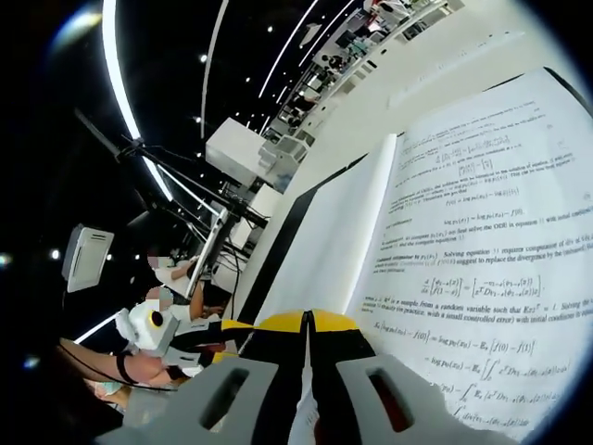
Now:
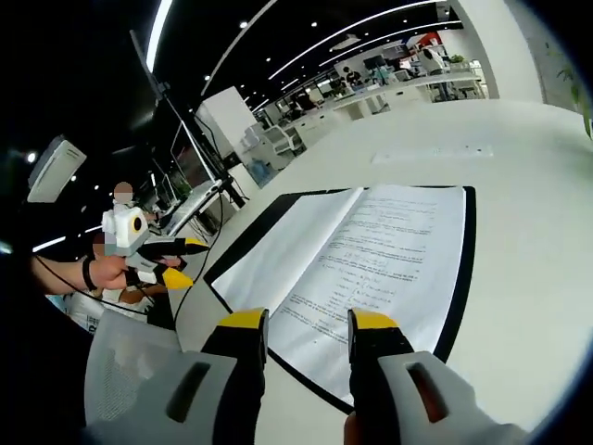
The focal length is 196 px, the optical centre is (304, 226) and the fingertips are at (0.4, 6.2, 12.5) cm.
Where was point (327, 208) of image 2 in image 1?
[354, 183]
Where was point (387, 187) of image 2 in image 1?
[433, 117]
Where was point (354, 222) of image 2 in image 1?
[414, 175]
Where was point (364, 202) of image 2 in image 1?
[414, 150]
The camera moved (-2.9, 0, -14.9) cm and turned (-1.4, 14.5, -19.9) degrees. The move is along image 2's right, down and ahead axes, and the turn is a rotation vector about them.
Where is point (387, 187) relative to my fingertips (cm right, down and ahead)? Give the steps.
Same point in image 1: (433, 117)
Lens distortion: too large to triangulate
Depth ≈ 30.1 cm
Right of the camera ≈ 13.9 cm
Down from the camera ≈ -6.5 cm
From the fingertips = (right, down, depth) − fingertips = (13.9, -6.5, 30.1) − (0.4, 6.2, 12.5) = (13.5, -12.7, 17.6) cm
Is that point where the fingertips would close? no
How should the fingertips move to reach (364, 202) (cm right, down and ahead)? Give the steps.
Same point in image 1: (414, 150)
Lens distortion: too large to triangulate
Depth ≈ 30.3 cm
Right of the camera ≈ 9.7 cm
Down from the camera ≈ -3.9 cm
From the fingertips = (right, down, depth) − fingertips = (9.7, -3.9, 30.3) − (0.4, 6.2, 12.5) = (9.3, -10.1, 17.8) cm
Is that point where the fingertips would close? no
